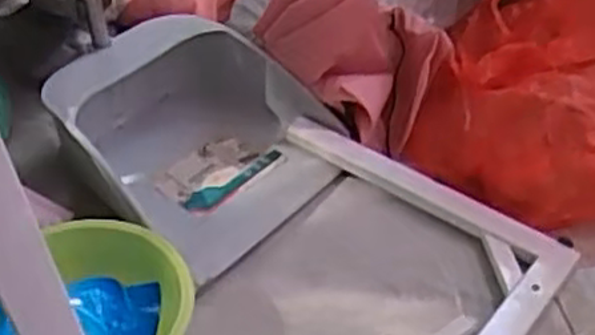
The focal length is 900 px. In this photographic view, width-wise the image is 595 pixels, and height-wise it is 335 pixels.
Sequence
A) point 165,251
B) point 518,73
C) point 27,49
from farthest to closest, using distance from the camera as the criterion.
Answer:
1. point 27,49
2. point 518,73
3. point 165,251

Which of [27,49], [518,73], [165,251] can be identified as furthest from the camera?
[27,49]

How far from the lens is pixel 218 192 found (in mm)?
919

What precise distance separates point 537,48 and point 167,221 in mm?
410

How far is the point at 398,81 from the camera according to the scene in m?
0.95

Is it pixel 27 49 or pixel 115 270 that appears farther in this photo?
pixel 27 49

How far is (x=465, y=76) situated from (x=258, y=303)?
31.0cm

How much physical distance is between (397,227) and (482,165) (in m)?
0.11

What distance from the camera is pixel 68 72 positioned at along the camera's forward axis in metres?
0.91

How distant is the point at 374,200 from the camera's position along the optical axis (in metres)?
0.92

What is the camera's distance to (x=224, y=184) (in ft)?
3.06

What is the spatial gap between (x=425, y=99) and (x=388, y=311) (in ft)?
0.73

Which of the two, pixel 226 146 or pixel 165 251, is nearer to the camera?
pixel 165 251

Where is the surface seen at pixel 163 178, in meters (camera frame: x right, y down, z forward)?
(-0.141, 0.012, 0.945)

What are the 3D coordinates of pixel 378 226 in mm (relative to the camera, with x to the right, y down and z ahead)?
(81, 59, 897)

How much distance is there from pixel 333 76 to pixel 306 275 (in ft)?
0.70

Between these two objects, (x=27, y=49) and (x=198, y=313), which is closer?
(x=198, y=313)

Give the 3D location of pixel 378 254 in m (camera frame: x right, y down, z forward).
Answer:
(0.079, 0.085, 0.877)

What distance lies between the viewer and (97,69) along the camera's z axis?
35.46 inches

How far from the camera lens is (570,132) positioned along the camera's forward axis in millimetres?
827

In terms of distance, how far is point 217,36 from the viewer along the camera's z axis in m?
0.97

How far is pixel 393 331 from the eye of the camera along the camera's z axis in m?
0.80

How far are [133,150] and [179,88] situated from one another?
95 millimetres
